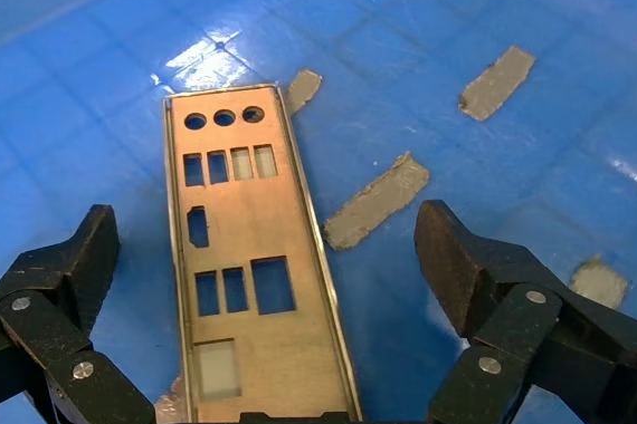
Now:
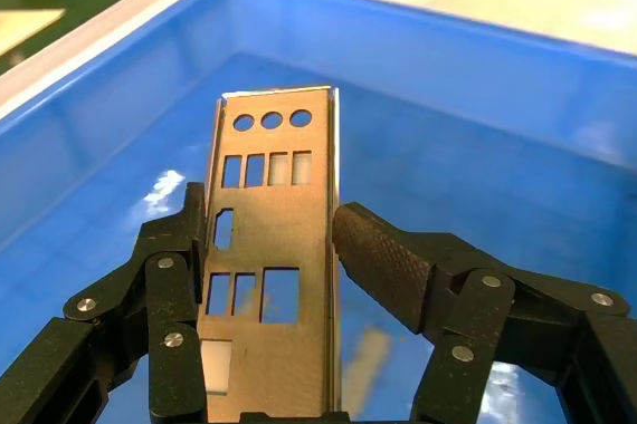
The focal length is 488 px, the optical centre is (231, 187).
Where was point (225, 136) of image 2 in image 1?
moved
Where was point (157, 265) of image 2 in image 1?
on the gripper
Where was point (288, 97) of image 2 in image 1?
moved
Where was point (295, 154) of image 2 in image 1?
moved
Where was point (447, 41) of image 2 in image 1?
out of view
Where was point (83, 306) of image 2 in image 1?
on the gripper
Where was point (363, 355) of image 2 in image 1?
hidden
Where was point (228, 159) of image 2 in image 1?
moved
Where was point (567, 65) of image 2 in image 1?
out of view
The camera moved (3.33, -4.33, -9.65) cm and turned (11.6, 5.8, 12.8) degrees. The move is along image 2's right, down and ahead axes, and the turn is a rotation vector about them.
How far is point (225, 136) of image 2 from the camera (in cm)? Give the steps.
Match in image 1: it moved, so can't triangulate
Estimated depth: about 19.3 cm
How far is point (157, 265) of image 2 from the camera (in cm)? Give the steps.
Match in image 1: it moves with the camera, so can't triangulate
Estimated depth: about 11.9 cm
